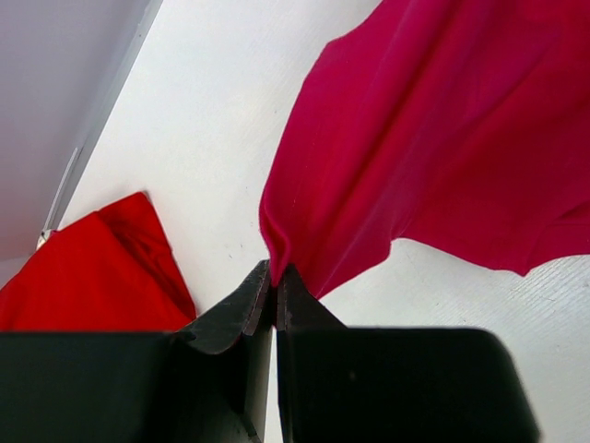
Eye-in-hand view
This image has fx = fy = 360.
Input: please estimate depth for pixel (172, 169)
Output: 17.1 inches
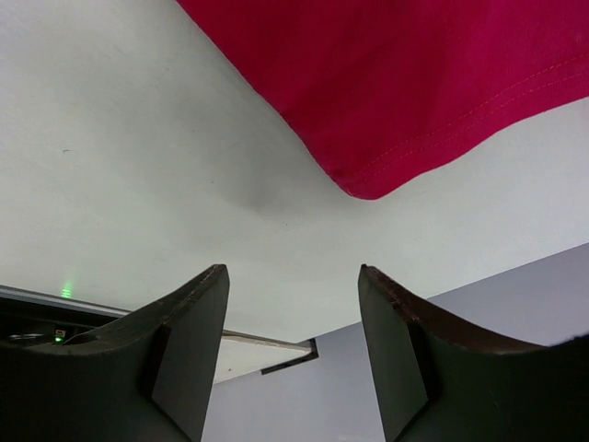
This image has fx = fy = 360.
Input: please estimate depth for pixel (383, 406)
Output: 4.1 inches
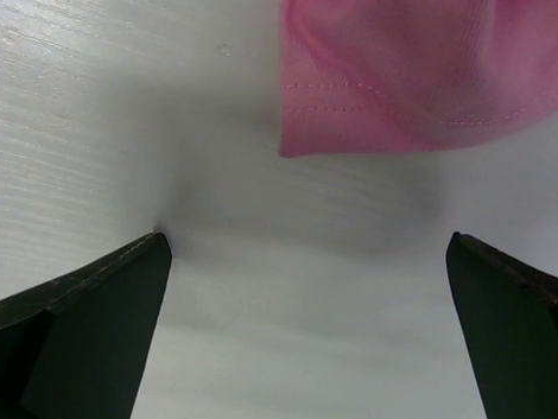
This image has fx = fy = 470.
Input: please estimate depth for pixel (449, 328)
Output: 7.5 inches
